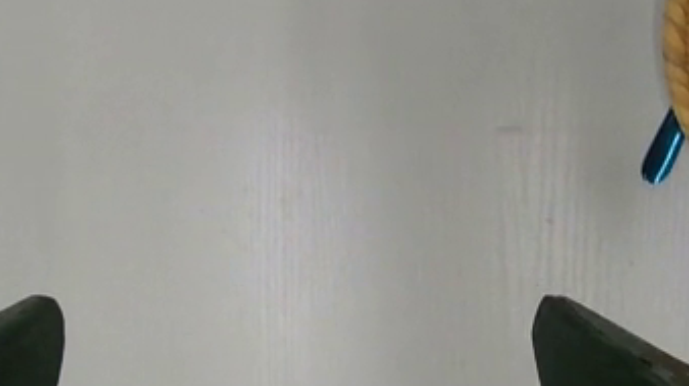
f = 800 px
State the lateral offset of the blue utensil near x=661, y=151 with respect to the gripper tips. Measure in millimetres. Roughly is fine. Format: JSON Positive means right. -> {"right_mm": 149}
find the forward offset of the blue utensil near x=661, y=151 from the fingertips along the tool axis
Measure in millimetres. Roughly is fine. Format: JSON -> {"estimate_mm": 147}
